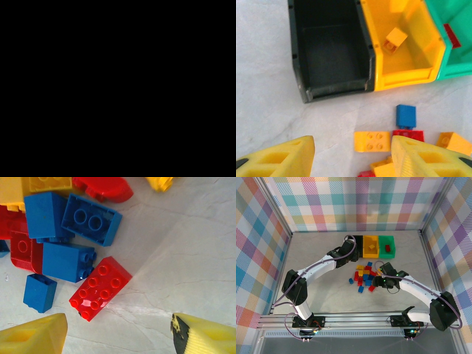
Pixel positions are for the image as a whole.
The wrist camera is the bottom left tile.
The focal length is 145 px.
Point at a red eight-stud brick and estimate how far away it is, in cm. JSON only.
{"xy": [100, 287], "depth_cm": 13.7}
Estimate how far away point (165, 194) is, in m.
0.126
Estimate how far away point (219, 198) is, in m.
0.115
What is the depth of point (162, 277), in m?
0.138
